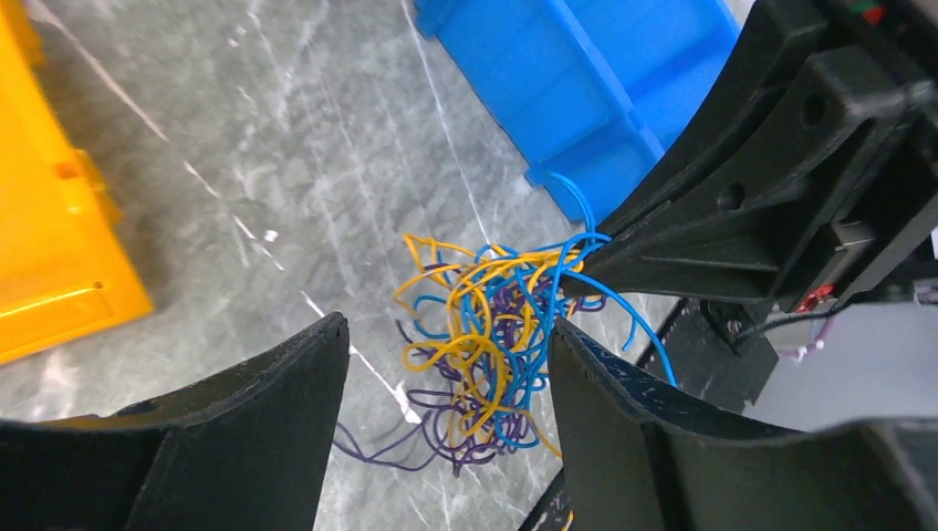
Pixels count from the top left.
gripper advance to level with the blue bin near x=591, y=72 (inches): 7
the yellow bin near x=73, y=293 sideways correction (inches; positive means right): -6
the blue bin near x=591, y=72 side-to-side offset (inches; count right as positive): 3
